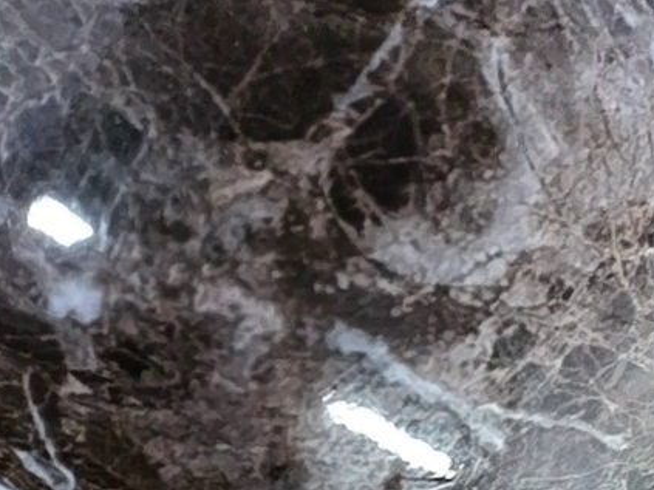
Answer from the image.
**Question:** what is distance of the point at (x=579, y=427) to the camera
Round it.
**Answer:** 10 centimeters

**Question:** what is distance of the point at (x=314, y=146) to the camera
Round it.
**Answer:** 7 centimeters

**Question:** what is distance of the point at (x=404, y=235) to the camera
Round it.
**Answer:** 8 centimeters

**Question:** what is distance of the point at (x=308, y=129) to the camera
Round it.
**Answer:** 7 centimeters

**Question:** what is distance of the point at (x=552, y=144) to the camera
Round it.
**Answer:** 8 centimeters

